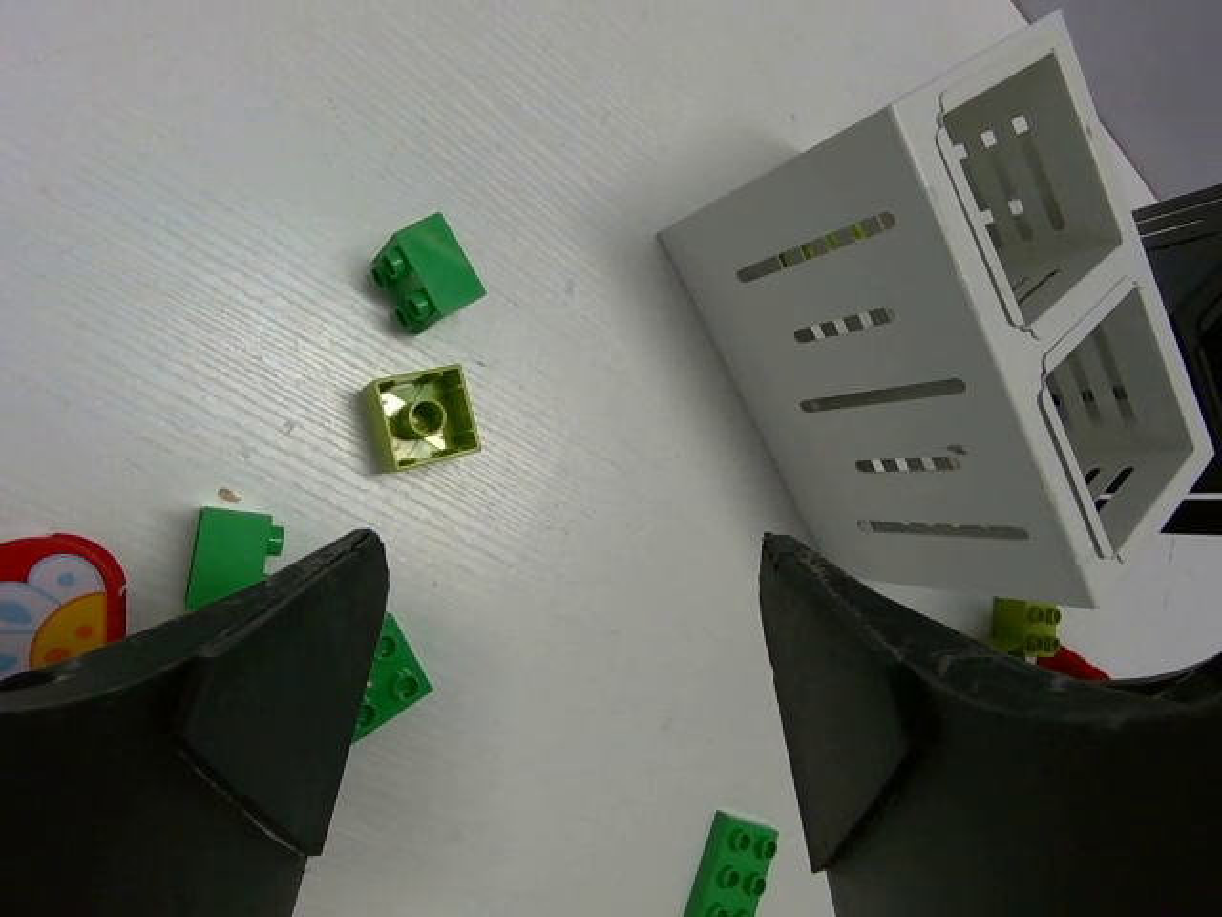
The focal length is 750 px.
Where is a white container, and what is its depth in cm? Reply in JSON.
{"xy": [927, 297], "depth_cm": 24.7}
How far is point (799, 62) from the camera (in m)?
0.382
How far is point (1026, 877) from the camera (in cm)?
6.2
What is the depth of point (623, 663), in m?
0.317
